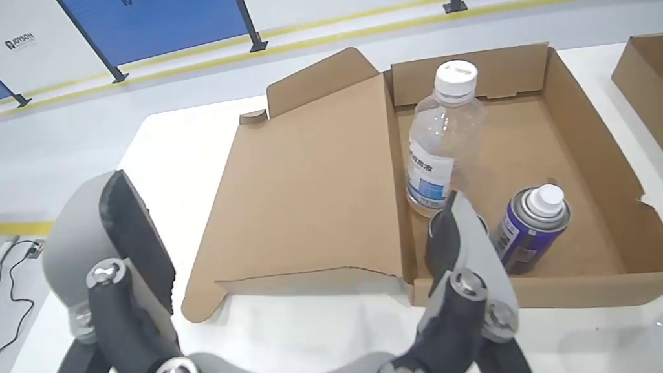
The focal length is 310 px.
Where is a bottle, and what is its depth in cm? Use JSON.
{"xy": [446, 127], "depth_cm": 25.7}
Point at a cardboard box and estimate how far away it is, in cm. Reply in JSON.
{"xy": [311, 212], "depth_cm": 36.7}
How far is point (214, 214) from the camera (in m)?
0.451
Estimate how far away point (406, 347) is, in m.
0.294
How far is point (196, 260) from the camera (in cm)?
41.3
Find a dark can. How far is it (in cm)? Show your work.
Location: (538, 214)
Edge pixels: (506, 208), (550, 245)
Apparent size = √((550 − 506)² + (245 − 208)²) = 57 px
Physical size ≈ 4.4 cm
Distance from the camera = focal length × physical size / apparent size = 310 × 4.4 / 57 = 23.9 cm
